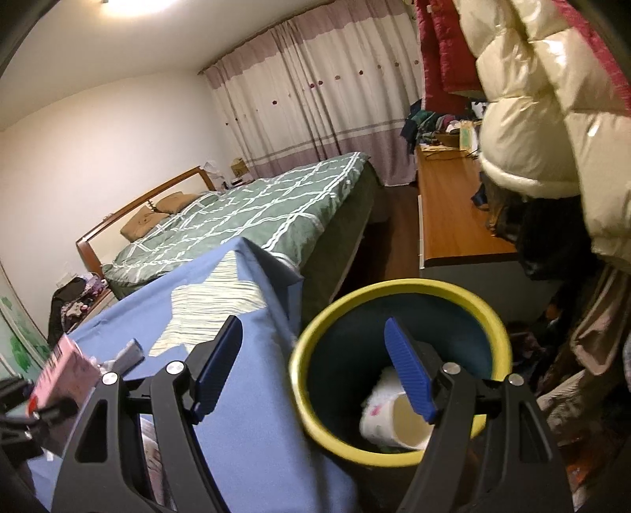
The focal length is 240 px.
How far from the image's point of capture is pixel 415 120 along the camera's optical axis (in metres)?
1.664

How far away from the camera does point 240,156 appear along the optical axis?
10.635 feet

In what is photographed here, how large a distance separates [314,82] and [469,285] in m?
2.861

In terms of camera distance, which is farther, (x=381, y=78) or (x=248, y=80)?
(x=248, y=80)

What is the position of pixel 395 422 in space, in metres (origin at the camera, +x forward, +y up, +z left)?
(0.181, -0.156, -0.079)

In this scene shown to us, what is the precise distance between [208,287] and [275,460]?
293mm

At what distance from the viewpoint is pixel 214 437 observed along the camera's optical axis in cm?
14.7

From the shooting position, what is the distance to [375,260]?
67.45 inches

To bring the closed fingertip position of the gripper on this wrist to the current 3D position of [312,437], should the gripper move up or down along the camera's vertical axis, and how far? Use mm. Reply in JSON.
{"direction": "down", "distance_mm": 119}

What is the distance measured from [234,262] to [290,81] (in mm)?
2998

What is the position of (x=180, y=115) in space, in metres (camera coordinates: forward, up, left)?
(2.504, 1.925, 1.787)

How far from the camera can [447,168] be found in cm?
103.0

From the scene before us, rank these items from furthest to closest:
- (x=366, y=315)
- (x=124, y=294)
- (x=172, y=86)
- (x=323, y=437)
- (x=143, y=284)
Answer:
(x=172, y=86)
(x=124, y=294)
(x=143, y=284)
(x=366, y=315)
(x=323, y=437)

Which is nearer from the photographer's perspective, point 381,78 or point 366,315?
point 366,315

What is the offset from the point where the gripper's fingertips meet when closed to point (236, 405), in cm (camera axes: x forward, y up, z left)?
(4.4, -9.0, 6.6)

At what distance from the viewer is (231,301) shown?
310mm

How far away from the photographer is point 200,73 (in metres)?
2.640

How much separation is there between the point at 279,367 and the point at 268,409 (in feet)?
0.174

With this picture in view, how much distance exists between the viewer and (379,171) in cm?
266.3

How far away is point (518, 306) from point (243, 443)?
683 mm

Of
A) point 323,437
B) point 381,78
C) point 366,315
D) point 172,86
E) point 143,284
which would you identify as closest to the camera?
point 323,437

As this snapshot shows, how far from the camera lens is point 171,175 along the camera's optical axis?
8.166 feet

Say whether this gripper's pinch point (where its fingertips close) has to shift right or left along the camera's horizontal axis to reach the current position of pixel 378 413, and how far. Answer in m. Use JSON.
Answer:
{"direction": "right", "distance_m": 0.070}

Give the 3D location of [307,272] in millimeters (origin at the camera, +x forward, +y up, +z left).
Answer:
(912, -55, 18)

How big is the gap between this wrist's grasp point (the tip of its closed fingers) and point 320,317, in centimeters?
17.6

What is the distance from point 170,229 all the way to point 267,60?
7.936ft

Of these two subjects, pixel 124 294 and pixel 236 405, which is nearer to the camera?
pixel 236 405
